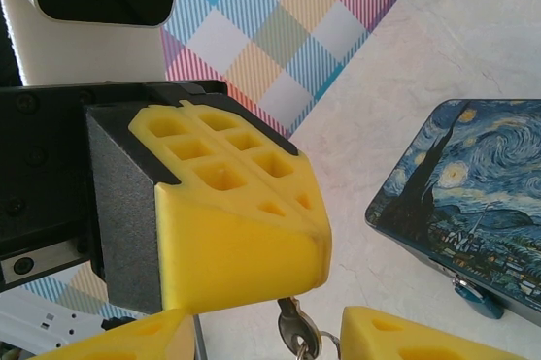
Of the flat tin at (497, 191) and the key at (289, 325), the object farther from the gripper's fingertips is the flat tin.
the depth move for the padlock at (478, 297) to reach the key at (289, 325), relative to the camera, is closer
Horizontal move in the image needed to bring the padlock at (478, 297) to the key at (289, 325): left.
